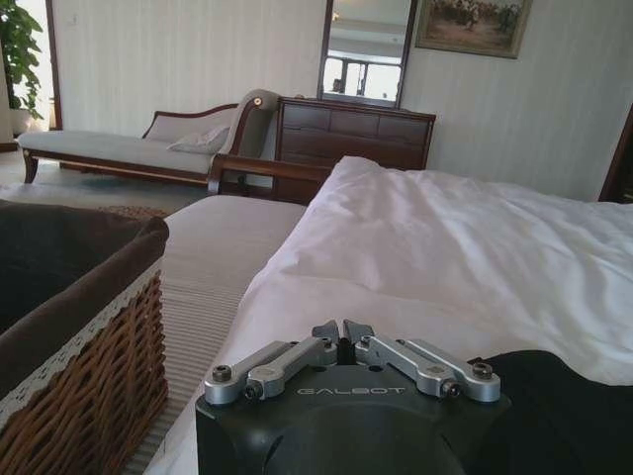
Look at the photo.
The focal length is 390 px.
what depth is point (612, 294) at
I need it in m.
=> approximately 0.48 meters
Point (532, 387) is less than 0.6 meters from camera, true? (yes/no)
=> yes
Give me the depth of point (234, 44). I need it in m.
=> approximately 3.19 meters
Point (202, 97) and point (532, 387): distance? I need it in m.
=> approximately 3.55 meters
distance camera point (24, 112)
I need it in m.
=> approximately 4.36 meters
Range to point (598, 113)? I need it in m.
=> approximately 3.07 meters
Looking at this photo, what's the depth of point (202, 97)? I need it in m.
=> approximately 3.34 meters
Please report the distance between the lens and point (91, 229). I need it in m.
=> approximately 0.39 meters
